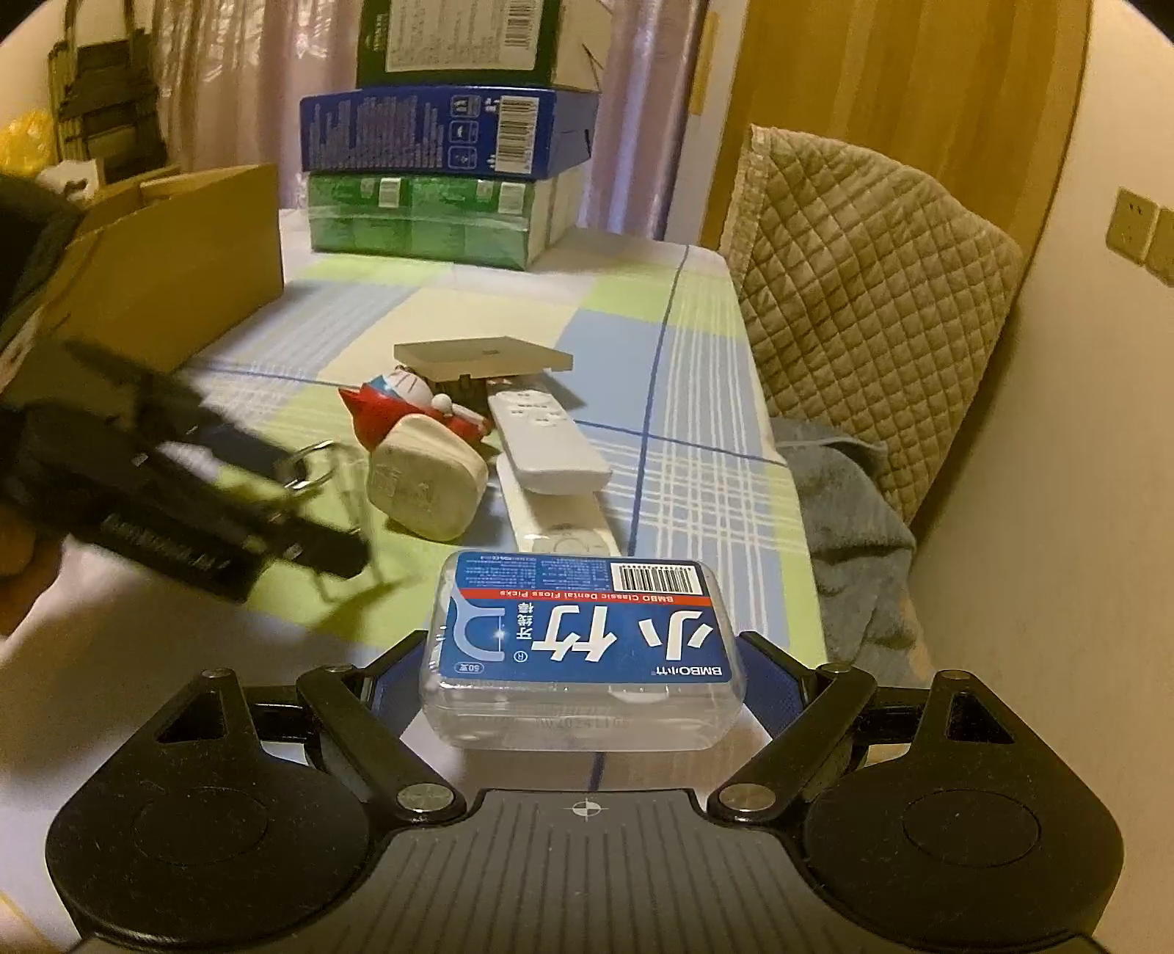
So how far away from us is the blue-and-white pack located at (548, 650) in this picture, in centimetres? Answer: 12.2 cm
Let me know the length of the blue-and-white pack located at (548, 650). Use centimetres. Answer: 7.3 cm
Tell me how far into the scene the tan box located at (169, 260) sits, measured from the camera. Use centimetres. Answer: 27.7 cm
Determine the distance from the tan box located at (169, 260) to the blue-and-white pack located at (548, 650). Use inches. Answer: 15.3 in
